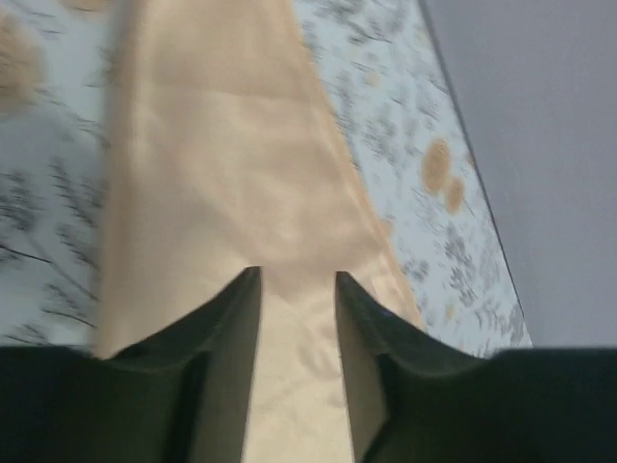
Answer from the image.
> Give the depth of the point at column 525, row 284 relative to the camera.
Measured from the camera, the point at column 525, row 284 is 19.1 in away.
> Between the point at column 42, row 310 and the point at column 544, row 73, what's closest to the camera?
Of the point at column 42, row 310 and the point at column 544, row 73, the camera is closer to the point at column 42, row 310.
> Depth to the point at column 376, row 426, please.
The point at column 376, row 426 has a depth from the camera of 2.9 in.
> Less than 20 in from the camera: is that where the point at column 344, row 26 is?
yep
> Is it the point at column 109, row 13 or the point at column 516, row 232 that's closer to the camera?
Of the point at column 516, row 232 and the point at column 109, row 13, the one nearer the lens is the point at column 109, row 13.
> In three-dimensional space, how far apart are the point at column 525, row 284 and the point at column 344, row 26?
The distance of the point at column 525, row 284 from the point at column 344, row 26 is about 16.0 in.
